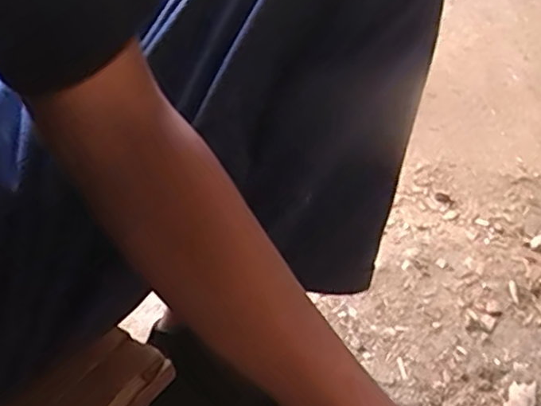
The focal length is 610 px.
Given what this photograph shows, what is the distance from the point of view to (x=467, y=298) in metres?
0.69

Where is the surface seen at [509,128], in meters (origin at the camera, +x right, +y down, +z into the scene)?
(0.404, -0.126, 0.991)

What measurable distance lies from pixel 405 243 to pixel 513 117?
40.5 cm

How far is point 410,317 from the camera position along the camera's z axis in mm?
677

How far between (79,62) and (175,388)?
324mm

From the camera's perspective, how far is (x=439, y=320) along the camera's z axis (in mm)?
671

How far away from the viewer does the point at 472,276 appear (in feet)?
2.34

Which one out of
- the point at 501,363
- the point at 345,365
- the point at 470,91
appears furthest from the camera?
the point at 470,91

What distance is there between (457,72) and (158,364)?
84.8 cm

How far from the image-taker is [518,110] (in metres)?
1.03

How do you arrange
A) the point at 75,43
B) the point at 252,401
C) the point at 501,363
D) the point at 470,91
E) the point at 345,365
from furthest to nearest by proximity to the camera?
1. the point at 470,91
2. the point at 501,363
3. the point at 252,401
4. the point at 75,43
5. the point at 345,365

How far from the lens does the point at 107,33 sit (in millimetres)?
353

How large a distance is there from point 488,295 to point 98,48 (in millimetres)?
523

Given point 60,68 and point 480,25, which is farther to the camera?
point 480,25

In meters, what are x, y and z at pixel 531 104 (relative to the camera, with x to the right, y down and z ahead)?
(0.465, -0.176, 1.045)

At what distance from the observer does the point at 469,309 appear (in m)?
0.68

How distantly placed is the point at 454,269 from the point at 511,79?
21.55 inches

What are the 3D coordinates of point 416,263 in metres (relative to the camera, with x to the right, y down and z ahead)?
(0.183, 0.075, 0.738)

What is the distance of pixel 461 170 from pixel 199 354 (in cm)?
54.0

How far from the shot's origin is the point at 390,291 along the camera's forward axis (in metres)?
0.71

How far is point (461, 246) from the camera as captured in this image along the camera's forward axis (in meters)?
0.76

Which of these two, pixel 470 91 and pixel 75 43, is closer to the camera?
pixel 75 43

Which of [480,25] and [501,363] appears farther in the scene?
[480,25]
